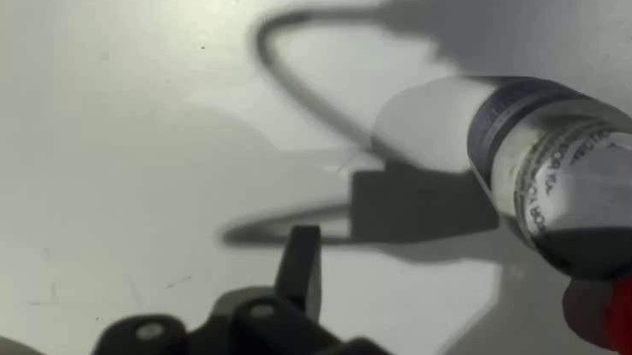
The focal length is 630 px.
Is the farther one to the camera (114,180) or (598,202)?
(114,180)

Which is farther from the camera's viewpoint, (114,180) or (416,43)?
(114,180)

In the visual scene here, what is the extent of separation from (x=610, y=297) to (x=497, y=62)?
0.106 metres

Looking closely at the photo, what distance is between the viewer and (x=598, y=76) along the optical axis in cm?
22.1

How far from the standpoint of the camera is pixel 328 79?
23.2 centimetres

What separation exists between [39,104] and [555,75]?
192 millimetres

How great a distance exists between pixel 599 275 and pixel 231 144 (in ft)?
0.462

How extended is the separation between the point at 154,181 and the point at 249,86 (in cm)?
5.4

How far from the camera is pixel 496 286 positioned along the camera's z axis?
9.80 inches

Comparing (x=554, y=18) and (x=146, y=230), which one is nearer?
(x=554, y=18)

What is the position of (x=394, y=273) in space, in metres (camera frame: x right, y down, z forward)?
(0.032, 0.038, 0.252)

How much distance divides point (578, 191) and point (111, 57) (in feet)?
0.564

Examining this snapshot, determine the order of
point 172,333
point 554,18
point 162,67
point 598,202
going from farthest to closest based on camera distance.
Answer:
point 162,67
point 554,18
point 598,202
point 172,333

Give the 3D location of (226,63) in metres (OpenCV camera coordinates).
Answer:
(-0.032, -0.042, 0.234)

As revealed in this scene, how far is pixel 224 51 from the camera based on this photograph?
0.233 meters

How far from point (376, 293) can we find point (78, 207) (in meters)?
0.123

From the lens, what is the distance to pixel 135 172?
25.0 centimetres

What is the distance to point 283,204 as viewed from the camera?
0.813 feet

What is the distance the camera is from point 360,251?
25.0 cm

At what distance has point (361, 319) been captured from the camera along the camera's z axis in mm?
259

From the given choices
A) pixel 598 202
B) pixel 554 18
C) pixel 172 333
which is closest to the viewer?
pixel 172 333

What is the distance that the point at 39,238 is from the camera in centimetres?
26.2

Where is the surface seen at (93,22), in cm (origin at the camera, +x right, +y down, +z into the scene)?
(-8.0, -5.6, 23.5)
